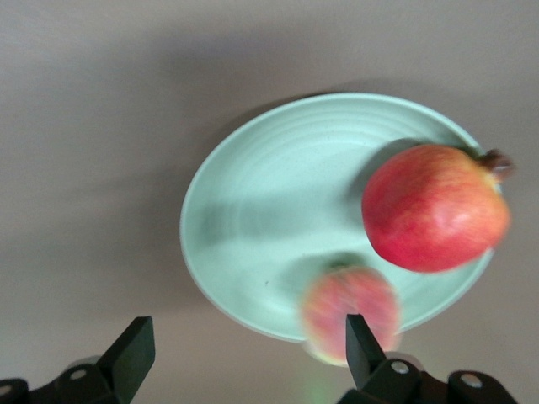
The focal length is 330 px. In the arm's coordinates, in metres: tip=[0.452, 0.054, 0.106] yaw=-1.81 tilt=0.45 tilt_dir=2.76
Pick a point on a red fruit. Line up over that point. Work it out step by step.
Red fruit: pixel (434, 207)
Spot straight below the gripper: (264, 209)
Gap right in the picture ≈ 0.088 m
Gap up in the picture ≈ 0.053 m
Picture right, in the arm's axes = (cos(yaw), sin(yaw)) = (cos(-1.81), sin(-1.81)) = (-0.237, -0.972)
Picture up, in the arm's axes = (-sin(yaw), cos(yaw)) = (0.972, -0.237)
Move = gap right · picture right + gap up · picture up = 0.088 · (-0.237, -0.972) + 0.053 · (0.972, -0.237) = (0.031, -0.098) m
Goal = tip + move = (0.452, 0.054) + (0.031, -0.098) = (0.483, -0.044) m
Distance to move = √(0.031² + (-0.098)²) = 0.103 m
Lined up already (within 0.02 m)? 0.103 ≥ 0.02, so no
